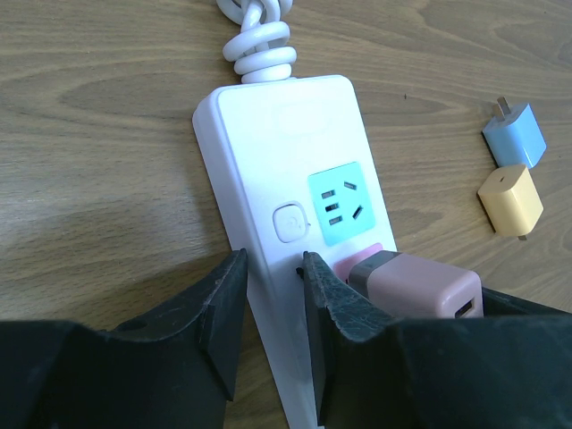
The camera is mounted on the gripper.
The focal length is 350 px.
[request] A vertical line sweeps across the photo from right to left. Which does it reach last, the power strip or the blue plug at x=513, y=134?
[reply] The power strip.
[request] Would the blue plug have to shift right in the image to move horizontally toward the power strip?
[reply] No.
